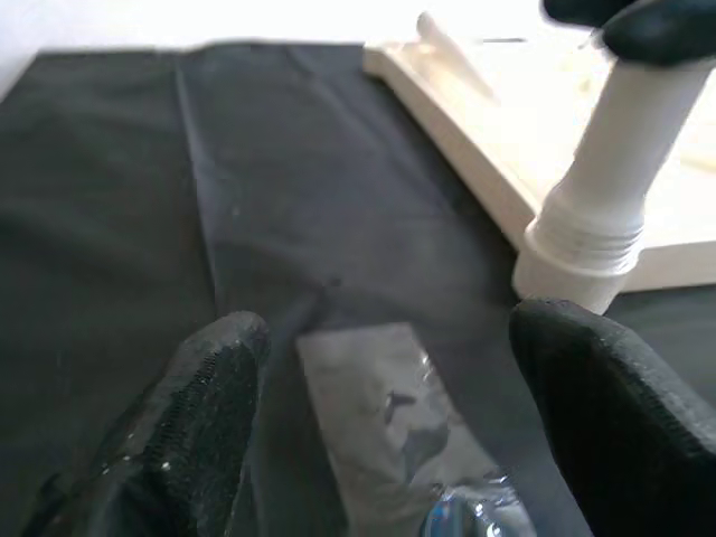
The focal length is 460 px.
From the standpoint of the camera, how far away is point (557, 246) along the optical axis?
265 millimetres

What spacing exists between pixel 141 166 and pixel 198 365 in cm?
39.2

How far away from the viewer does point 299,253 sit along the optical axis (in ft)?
1.069

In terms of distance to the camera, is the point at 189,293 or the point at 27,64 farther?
the point at 27,64

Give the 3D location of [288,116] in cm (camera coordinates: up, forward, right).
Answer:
(16.3, 49.9, -7.8)

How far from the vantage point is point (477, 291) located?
30.2cm

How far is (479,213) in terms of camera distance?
368 mm

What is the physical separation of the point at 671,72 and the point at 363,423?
211 mm

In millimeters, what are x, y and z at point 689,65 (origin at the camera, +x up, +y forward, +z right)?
(84, 189, 138)

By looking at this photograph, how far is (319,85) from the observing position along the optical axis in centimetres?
57.4

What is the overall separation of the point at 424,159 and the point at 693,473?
398 millimetres

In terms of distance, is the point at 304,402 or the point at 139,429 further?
the point at 304,402

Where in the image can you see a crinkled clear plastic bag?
(392,415)

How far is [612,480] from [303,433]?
0.172 m

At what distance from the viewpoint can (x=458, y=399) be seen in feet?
0.791

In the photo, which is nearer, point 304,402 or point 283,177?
point 304,402

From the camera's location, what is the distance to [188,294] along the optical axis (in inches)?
11.41

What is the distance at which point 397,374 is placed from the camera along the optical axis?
0.825 ft
